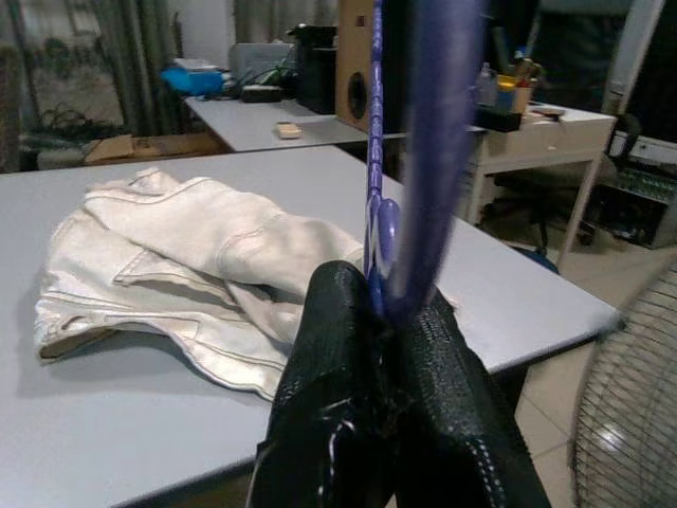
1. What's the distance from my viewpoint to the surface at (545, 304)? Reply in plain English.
I'd estimate 42.5 centimeters.
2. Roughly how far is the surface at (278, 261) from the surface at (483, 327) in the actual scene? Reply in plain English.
roughly 19.8 centimeters
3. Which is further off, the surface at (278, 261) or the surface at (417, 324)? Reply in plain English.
The surface at (278, 261) sits farther back.
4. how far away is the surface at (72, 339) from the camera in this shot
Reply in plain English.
Estimated at 32.3 centimeters.
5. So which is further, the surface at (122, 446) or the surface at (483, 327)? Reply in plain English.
The more distant is the surface at (483, 327).
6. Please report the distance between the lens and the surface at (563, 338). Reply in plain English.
Estimated at 37.7 centimeters.
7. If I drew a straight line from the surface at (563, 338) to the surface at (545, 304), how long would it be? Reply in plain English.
That's roughly 5.3 centimeters.
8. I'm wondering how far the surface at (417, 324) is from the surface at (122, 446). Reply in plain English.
I get 27.5 centimeters.
